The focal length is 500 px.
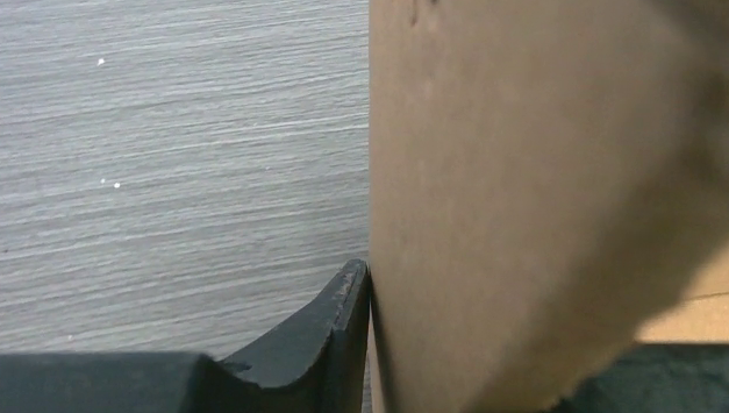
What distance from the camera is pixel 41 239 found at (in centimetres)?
20.7

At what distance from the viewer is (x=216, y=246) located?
206 mm

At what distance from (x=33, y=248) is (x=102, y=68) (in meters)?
0.094

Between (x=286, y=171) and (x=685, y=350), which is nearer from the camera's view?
(x=685, y=350)

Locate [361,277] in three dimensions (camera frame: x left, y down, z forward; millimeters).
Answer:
(1, 18, 131)

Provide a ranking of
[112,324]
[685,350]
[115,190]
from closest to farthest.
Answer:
[685,350], [112,324], [115,190]

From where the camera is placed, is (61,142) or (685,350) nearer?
(685,350)

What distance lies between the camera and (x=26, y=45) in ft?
0.837

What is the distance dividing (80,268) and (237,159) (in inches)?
2.92

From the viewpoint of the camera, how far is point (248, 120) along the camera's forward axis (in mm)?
235

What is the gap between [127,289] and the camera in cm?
19.8

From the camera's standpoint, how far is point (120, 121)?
0.235m

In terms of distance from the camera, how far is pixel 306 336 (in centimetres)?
9.0

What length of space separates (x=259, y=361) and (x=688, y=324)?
0.606 feet

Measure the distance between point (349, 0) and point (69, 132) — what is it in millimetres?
151

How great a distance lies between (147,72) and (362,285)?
180mm

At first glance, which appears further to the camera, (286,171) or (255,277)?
(286,171)

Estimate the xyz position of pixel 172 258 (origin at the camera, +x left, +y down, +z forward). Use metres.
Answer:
(0.075, 0.021, 0.204)

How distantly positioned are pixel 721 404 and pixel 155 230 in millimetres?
209

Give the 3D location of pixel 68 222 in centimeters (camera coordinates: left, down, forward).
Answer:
(11.9, 0.7, 21.1)

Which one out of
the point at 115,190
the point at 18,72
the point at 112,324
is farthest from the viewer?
the point at 18,72

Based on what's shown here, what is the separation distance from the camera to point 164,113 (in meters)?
0.237

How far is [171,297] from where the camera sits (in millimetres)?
196
